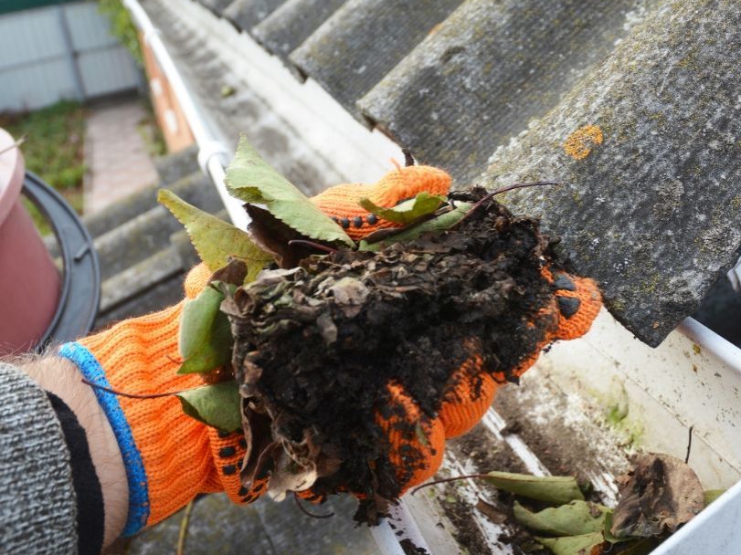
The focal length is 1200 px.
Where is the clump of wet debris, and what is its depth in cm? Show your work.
Location: (380, 344)
Edges: (243, 470), (542, 235)
Span in the image = sqrt((542 - 243)^2 + (470 - 235)^2) = 380 px
True span: about 15.5 cm
Depth = focal length * true span / span in the image = 1200 * 15.5 / 380 = 48.9 cm
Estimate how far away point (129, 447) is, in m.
0.521
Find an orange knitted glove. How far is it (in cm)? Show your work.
Location: (158, 421)
Edges: (125, 320), (189, 501)
Span in the image = sqrt((189 - 125)^2 + (501 - 320)^2) = 192 px
True span: about 8.5 cm
Depth = focal length * true span / span in the image = 1200 * 8.5 / 192 = 53.1 cm
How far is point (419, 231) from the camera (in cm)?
52.4
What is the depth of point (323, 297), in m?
0.474
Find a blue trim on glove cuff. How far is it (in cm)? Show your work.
Location: (121, 435)
Edges: (79, 342), (144, 525)
Span in the image = sqrt((144 - 79)^2 + (525 - 342)^2) = 194 px
True span: about 8.5 cm
Depth = focal length * true span / span in the image = 1200 * 8.5 / 194 = 52.6 cm
